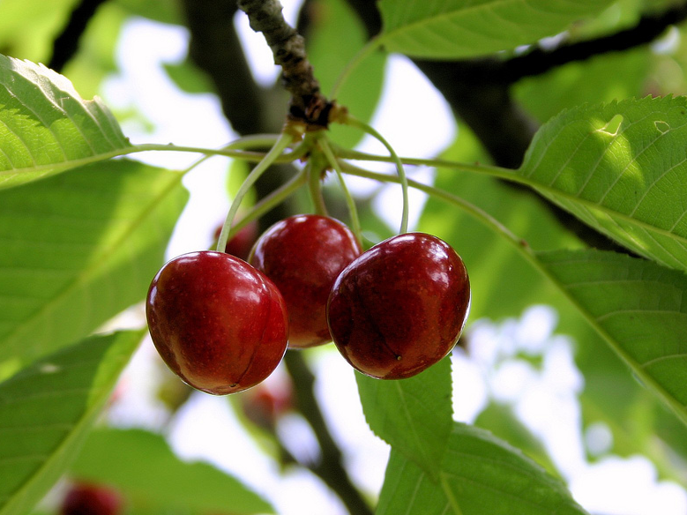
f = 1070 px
[request] will need to grip the red cherry located at (216, 321), how wide is it
Report lengths in inches. Roughly is fine.
[reply] 1 in
[request] From the camera, how far is the red cherry located at (216, 321)? Report lengths in inches. Roughly is fine.
[reply] 7 in
[request] From this vantage point, how far off is the ripe cherry with highlight located at (399, 305)? Report lengths in inches. Roughly is fine.
[reply] 7 in
